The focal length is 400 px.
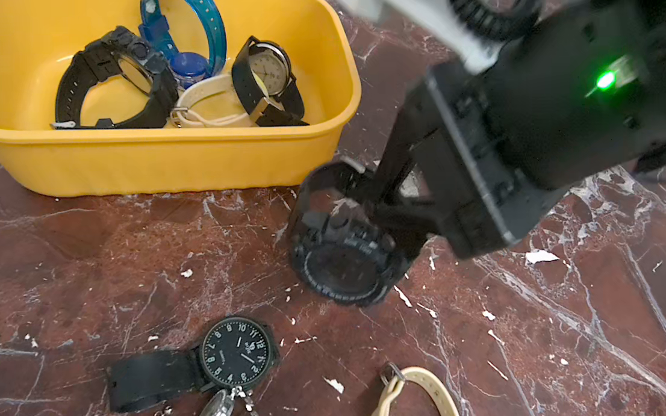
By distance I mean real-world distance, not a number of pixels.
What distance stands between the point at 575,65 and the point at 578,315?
220 mm

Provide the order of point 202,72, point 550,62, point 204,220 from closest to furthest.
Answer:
1. point 550,62
2. point 204,220
3. point 202,72

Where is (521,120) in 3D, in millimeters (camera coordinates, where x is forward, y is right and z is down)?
(144, 66, -28)

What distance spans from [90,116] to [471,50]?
28.3 cm

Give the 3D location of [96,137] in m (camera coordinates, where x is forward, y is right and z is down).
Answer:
(0.221, -0.126, -0.034)

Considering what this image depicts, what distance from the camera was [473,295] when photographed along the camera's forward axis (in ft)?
0.926

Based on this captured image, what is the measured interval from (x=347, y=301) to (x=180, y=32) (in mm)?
263

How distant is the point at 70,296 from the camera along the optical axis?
0.235m

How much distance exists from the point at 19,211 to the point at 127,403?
153 millimetres

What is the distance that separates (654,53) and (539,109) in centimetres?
3.2

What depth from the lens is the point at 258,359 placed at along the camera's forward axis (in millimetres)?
224

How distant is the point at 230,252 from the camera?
0.885 ft

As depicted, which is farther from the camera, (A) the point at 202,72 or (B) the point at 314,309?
(A) the point at 202,72

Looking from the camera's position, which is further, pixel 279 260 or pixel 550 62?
pixel 279 260

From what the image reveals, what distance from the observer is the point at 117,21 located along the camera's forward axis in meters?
0.336

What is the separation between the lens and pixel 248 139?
244mm

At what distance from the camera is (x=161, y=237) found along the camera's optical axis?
0.268 metres

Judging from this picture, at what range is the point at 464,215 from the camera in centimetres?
14.5

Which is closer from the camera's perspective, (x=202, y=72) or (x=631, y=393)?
(x=631, y=393)

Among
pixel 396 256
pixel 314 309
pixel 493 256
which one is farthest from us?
pixel 493 256

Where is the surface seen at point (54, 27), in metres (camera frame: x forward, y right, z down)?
(0.322, -0.213, -0.127)

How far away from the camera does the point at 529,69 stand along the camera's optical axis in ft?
0.464
